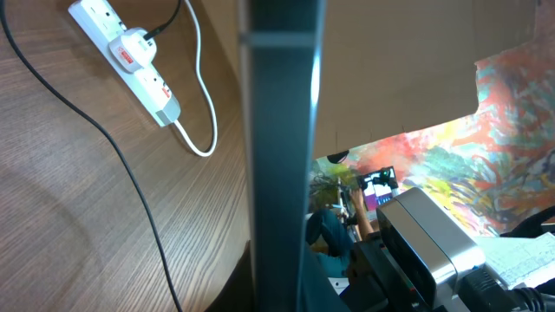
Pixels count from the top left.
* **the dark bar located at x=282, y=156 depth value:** 4.7 centimetres
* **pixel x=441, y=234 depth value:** 11.6 centimetres
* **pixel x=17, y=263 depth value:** 25.1 centimetres
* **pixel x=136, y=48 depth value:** 38.9 centimetres
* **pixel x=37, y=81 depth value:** 30.9 centimetres
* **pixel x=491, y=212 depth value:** 265.1 centimetres
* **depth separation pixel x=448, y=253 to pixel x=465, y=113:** 73.4 centimetres
